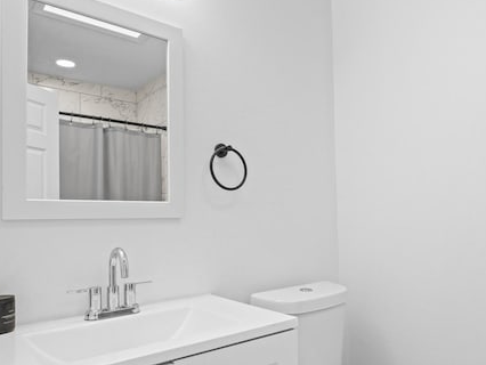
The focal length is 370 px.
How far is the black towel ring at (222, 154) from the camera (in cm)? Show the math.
Endpoints: (228, 144), (228, 191)
Physical size ≈ 18.7 cm
Apparent size = 191 - 144 = 47 px
Depth = focal length · physical size / apparent size = 370 · 18.7 / 47 = 147.2 cm
